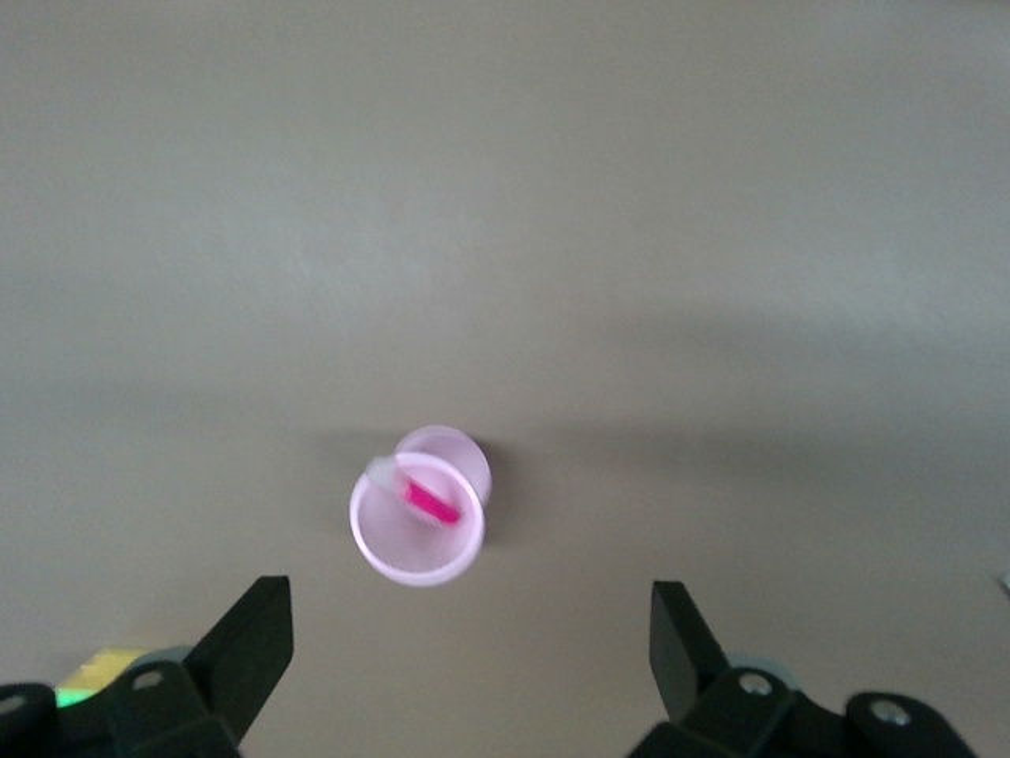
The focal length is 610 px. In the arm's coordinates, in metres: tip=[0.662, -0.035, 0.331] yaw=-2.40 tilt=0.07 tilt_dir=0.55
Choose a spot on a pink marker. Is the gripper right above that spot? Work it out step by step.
Pink marker: at (384, 472)
Spot straight below the gripper: (527, 431)
Error right in the picture ≈ -0.089 m
Error up in the picture ≈ -0.010 m
Picture right, in the arm's axes = (cos(yaw), sin(yaw)) = (cos(-2.40), sin(-2.40)) = (-0.737, -0.675)
Picture up, in the arm's axes = (-sin(yaw), cos(yaw)) = (0.675, -0.737)
Move = error right · picture right + error up · picture up = -0.089 · (-0.737, -0.675) + (-0.010) · (0.675, -0.737) = (0.059, 0.067) m
New position = tip + move = (0.662, -0.035) + (0.059, 0.067) = (0.721, 0.032) m
Distance to move = √(0.059² + 0.067²) = 0.089 m
Lined up (within 0.02 m)? 0.089 ≥ 0.02, so no
